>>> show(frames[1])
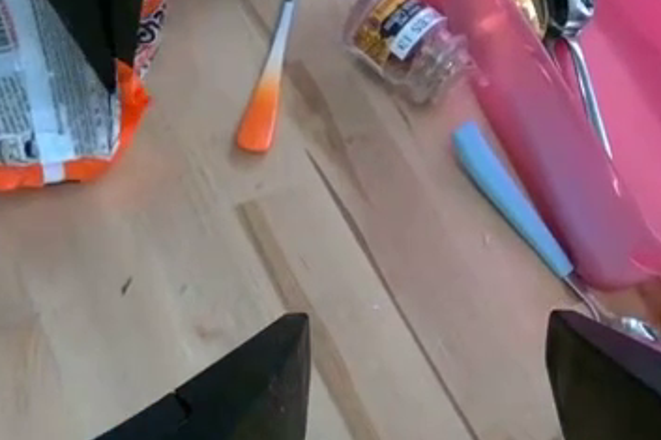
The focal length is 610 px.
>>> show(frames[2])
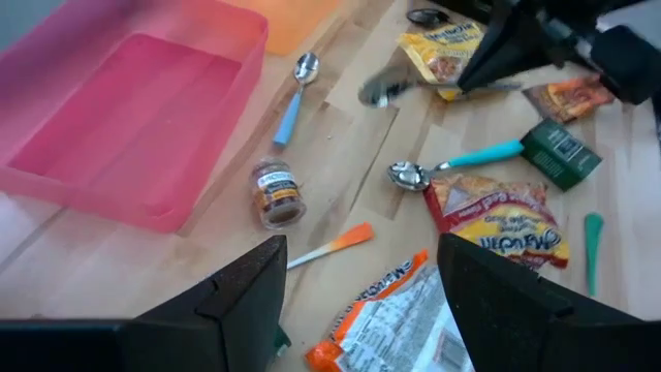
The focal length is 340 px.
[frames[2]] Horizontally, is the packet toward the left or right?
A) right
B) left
A) right
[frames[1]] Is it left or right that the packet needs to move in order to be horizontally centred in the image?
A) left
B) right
B) right
